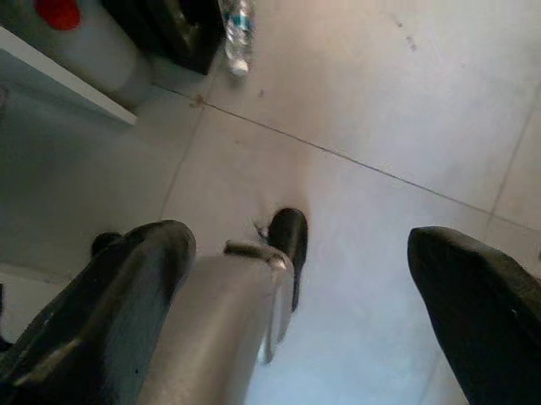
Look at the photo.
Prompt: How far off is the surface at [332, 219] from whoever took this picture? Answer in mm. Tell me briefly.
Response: Around 629 mm.

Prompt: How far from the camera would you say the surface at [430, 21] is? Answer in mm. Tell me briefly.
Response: Roughly 630 mm from the viewpoint.

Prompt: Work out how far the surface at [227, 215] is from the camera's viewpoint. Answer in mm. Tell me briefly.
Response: Somewhere near 632 mm.

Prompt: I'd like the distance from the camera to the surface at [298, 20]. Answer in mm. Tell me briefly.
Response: 622 mm from the camera.

